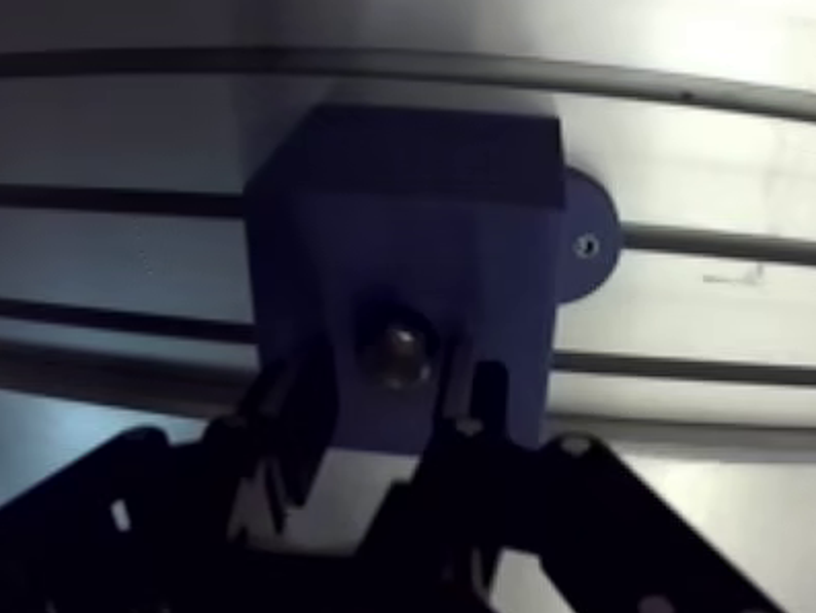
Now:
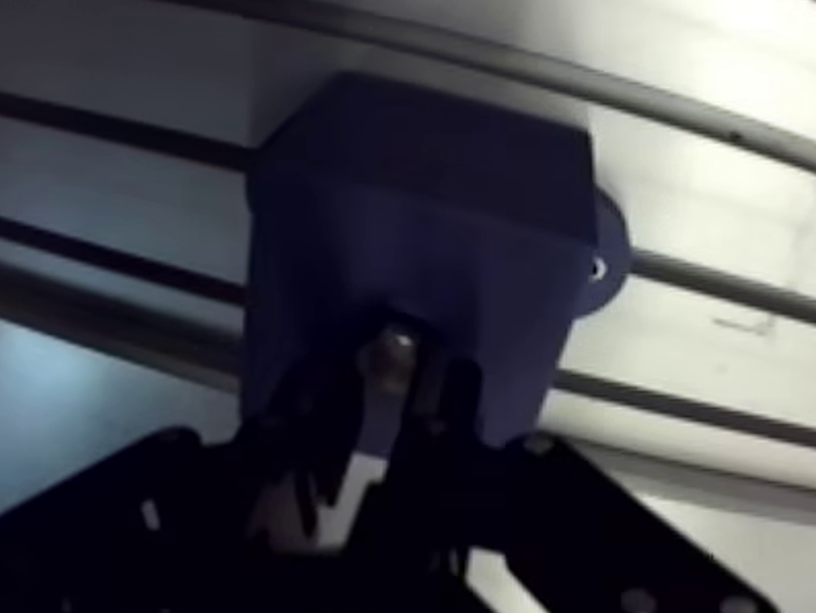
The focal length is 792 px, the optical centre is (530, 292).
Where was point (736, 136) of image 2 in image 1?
[688, 96]
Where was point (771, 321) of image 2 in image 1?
[760, 270]
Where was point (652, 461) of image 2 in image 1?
[675, 427]
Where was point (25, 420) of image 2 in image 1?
hidden
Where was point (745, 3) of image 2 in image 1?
out of view
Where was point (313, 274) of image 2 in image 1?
[296, 295]
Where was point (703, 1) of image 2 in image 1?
out of view
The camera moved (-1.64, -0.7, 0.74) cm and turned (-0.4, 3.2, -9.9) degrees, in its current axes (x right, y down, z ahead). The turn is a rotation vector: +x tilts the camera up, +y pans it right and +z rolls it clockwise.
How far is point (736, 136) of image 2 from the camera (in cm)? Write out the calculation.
In image 1: (688, 96)
Lens distortion: too large to triangulate
Depth: about 22.8 cm
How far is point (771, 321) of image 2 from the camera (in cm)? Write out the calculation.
In image 1: (760, 270)
Lens distortion: too large to triangulate
Depth: about 25.3 cm
